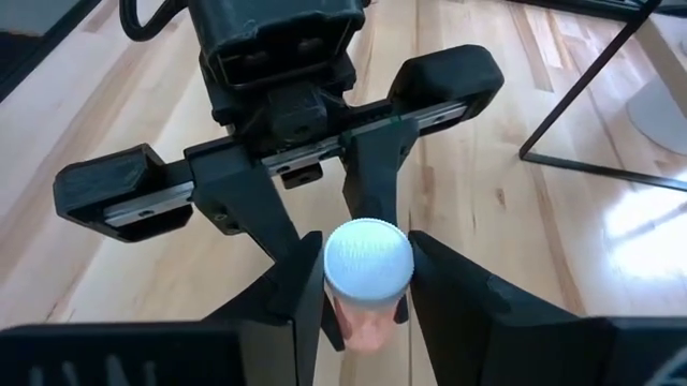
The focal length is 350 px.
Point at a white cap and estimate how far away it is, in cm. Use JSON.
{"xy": [368, 250], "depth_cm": 10.1}
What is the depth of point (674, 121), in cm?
35.9
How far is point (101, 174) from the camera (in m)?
0.12
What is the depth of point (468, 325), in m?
0.07
